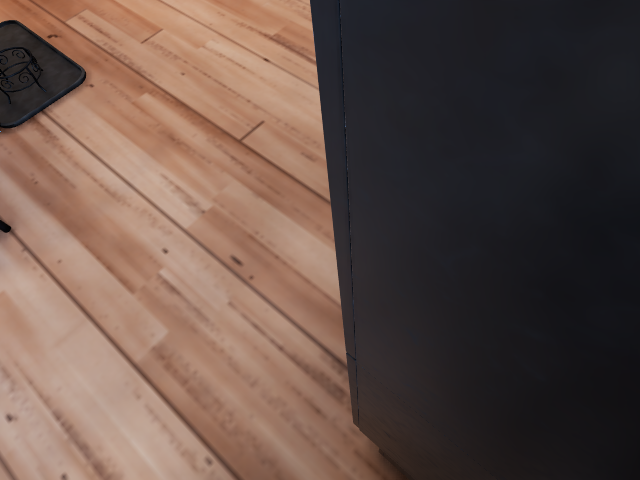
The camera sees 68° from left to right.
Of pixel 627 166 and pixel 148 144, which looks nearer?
pixel 627 166

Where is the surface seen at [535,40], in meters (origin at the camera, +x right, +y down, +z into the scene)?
(0.072, -0.067, 0.160)

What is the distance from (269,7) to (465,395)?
2.128 meters

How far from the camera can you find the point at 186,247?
5.021 feet

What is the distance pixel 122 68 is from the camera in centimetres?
202.3

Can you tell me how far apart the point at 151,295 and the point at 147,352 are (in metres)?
0.180

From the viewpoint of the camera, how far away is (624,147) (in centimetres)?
16.4

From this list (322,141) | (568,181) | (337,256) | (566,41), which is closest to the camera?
(566,41)

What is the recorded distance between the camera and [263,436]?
3.988ft

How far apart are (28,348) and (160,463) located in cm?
54.8

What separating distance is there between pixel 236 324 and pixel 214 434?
0.300m

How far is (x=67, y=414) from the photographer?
50.55 inches

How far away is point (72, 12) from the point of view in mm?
2269

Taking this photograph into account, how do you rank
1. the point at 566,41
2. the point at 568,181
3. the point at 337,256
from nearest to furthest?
1. the point at 566,41
2. the point at 568,181
3. the point at 337,256

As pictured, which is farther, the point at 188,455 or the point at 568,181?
the point at 188,455

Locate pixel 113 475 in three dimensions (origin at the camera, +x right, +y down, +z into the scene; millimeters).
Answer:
(-520, 592, 1196)

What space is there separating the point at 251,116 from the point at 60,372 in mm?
1077

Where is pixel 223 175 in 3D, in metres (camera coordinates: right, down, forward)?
(-0.340, -0.227, 1.674)

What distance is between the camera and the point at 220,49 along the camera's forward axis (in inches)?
80.19

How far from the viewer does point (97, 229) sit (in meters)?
1.595

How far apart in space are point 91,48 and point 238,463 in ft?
6.137

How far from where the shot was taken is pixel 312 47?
199.5 cm

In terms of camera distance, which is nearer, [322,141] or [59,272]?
[59,272]
